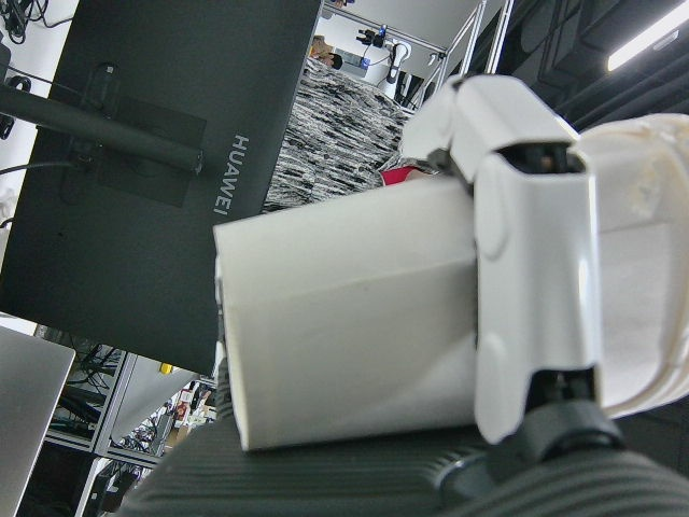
**How far do you reckon the point at (345, 324) is from point (305, 485) in mm? A rough figure will do. Digits only.**
30

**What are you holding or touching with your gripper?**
A white, box-like object.

**Roughly how far is point (487, 369) from point (447, 423) in the actual scene in mm? A rough figure will do. Digits only.**
21

**What's the length of the vector from point (374, 346) to point (250, 267) in mm? A rough figure will do. Digits only.**
29

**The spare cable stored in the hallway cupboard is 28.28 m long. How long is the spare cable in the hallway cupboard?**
28.28 m

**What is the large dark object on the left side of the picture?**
It is the back of a black Huawei monitor.

**Point (170, 39) is further than the point at (345, 324) by how much in mm? A rough figure will do. Digits only.**
562

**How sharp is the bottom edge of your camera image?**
Blurry and out of focus.

